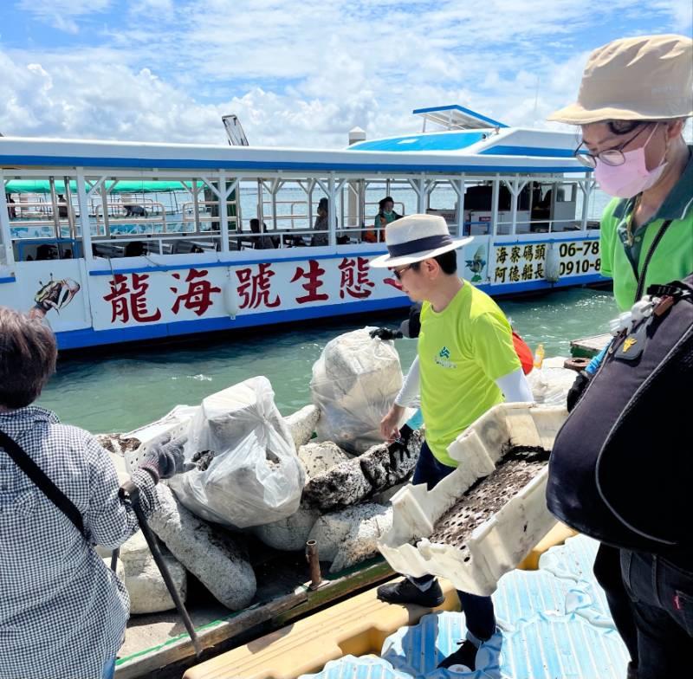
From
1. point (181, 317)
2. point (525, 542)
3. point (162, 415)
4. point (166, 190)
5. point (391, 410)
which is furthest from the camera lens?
point (166, 190)

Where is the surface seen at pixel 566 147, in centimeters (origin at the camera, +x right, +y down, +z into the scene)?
(461, -401, 1297)

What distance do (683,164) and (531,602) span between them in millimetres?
1841

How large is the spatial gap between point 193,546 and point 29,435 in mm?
1545

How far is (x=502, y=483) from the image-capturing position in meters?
1.78

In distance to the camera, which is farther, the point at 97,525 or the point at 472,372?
the point at 472,372

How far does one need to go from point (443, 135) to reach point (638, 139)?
12351 millimetres

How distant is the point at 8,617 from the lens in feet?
4.78

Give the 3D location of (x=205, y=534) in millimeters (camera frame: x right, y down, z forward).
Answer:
(-652, 904, 2871)

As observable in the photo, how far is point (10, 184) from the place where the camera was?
55.5 feet

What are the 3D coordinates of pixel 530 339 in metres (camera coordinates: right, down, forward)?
(2.92, 0.01, 9.83)

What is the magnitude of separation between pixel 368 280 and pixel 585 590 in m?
7.99

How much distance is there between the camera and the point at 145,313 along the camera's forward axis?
826 cm

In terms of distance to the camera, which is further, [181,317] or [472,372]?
[181,317]

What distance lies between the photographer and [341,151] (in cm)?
933

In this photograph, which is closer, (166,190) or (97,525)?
(97,525)

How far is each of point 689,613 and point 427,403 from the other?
139 centimetres

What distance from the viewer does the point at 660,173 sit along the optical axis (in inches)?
52.7

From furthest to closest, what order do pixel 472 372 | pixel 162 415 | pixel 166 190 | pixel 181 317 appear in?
pixel 166 190 > pixel 181 317 > pixel 162 415 > pixel 472 372

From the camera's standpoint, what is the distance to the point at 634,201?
149cm

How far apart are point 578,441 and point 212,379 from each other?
707cm

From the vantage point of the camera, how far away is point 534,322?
11.0 m

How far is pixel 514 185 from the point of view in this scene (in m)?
12.1
